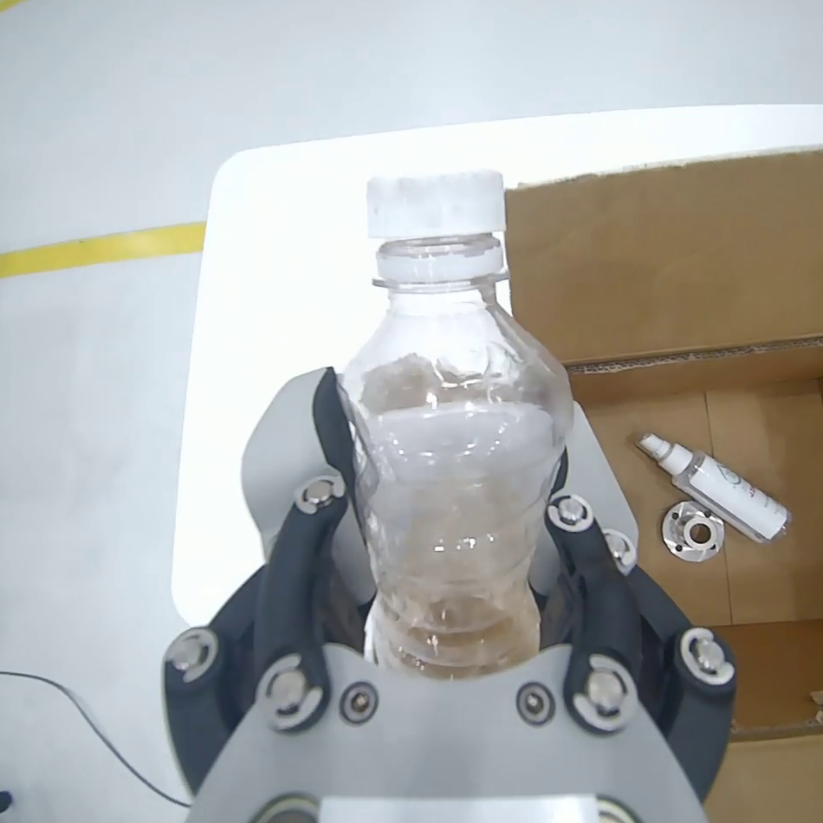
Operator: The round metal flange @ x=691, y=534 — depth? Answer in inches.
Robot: 14.9in
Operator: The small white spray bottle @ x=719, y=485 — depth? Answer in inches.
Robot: 14.0in
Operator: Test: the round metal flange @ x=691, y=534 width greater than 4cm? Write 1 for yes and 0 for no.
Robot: 1
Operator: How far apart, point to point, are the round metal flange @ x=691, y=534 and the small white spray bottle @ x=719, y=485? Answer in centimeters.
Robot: 5.6cm
